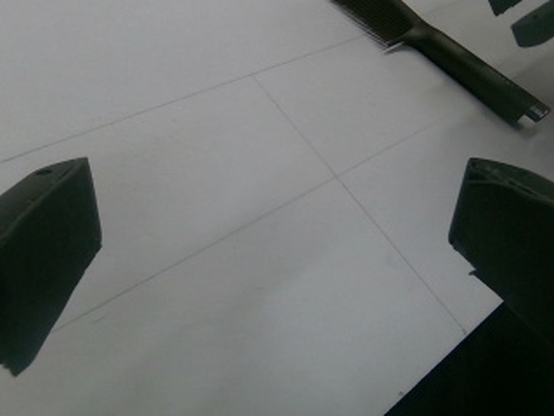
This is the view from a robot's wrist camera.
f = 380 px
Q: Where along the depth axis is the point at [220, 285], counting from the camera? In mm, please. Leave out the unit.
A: 179
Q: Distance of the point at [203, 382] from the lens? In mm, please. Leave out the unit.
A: 157
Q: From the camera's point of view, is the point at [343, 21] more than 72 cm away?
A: No.
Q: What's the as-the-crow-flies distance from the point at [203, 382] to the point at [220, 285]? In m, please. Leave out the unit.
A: 0.043
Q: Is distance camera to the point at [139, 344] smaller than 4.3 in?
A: No.
